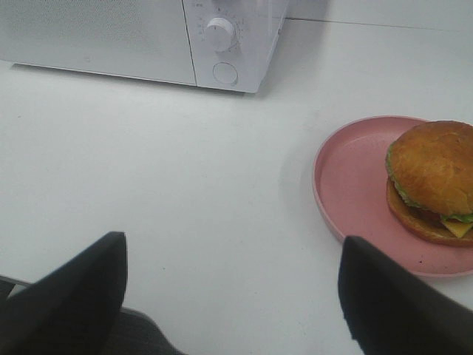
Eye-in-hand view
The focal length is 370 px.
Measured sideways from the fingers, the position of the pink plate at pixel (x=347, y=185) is 13.4 centimeters to the right.
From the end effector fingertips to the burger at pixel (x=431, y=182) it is 26.0 centimeters.
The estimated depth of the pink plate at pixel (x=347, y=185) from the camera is 42.5 centimeters.
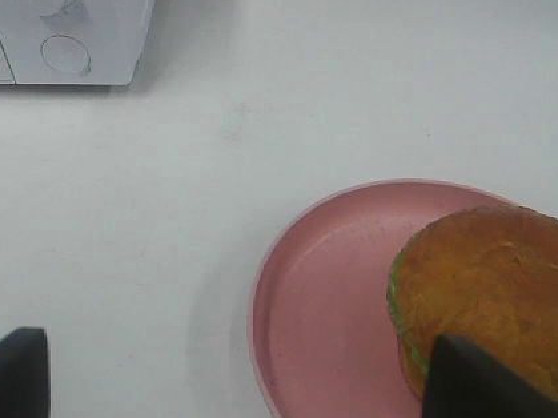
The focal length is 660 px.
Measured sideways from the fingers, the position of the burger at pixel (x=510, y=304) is 11.4 centimeters to the right.
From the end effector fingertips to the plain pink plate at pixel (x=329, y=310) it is 27.3 centimeters.
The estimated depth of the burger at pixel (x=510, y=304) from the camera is 27.9 centimeters.
